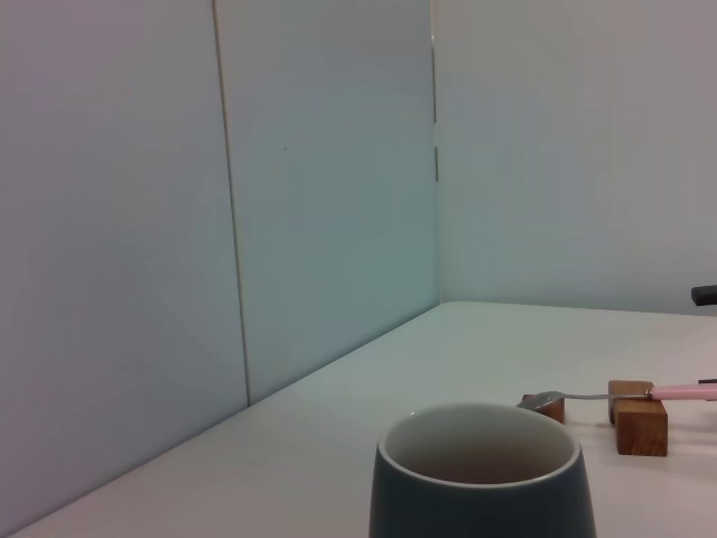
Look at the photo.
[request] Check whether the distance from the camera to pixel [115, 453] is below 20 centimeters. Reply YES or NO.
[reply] NO.
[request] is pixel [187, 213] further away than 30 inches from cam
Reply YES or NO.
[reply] NO.
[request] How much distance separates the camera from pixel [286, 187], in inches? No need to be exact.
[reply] Roughly 24 inches.
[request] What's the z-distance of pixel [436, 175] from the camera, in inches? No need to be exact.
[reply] Roughly 35 inches.
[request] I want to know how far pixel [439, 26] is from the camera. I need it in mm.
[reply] Roughly 865 millimeters.
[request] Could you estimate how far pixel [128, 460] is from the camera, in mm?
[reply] Roughly 477 millimeters.
